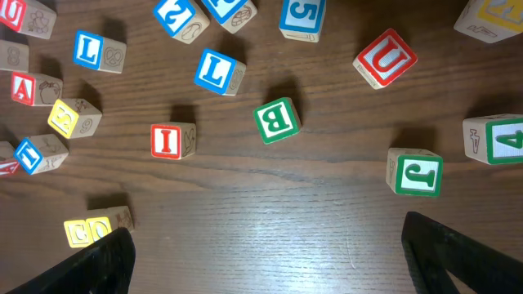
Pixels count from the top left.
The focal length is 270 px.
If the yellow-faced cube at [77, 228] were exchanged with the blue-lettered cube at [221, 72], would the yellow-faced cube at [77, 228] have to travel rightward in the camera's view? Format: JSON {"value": "yes"}
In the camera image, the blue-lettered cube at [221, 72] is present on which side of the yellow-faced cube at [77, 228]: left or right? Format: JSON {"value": "right"}
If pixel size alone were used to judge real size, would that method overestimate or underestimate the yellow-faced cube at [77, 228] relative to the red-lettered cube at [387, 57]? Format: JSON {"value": "underestimate"}
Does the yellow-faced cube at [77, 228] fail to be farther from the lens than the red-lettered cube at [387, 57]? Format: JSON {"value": "no"}
